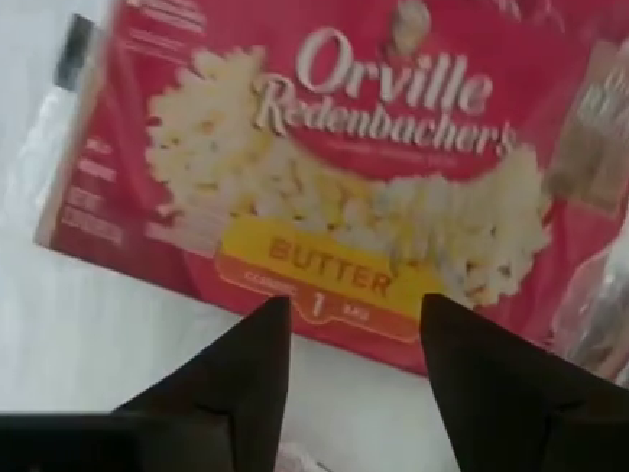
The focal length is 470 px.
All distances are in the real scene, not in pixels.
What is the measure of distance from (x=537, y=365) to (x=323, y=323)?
67 millimetres

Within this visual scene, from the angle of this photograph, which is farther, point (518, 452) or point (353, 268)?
point (353, 268)

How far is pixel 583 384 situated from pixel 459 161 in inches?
2.84

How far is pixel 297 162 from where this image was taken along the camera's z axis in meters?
0.125

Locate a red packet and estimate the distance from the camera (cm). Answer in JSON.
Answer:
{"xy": [339, 178], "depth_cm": 12.5}

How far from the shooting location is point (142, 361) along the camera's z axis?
0.448ft

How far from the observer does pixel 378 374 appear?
0.137m

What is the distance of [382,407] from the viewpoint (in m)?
0.137

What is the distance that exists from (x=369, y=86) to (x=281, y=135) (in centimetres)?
2.7

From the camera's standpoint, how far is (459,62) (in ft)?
0.409

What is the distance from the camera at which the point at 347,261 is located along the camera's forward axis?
4.97 inches

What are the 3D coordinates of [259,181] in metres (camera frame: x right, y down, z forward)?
(-0.015, -0.014, 0.125)

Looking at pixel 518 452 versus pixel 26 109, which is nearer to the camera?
pixel 518 452

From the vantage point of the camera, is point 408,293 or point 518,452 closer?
point 518,452

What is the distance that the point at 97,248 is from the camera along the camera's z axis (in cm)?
13.1

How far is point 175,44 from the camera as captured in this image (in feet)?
0.411

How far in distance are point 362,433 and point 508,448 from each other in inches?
2.91

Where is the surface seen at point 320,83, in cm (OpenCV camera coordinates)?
(0.2, -4.1, 12.5)
